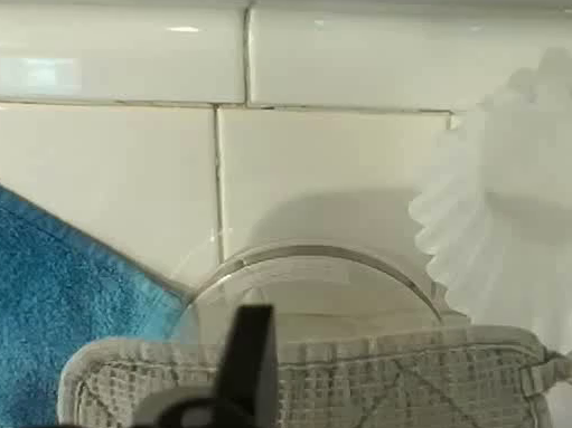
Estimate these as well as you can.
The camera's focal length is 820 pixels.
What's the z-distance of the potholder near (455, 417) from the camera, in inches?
11.8
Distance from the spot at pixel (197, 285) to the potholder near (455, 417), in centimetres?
18.0
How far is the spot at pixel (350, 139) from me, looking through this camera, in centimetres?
40.1
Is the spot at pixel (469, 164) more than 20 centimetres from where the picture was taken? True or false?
True
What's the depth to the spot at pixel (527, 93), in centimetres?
38.0
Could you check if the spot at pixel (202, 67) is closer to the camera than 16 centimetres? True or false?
False
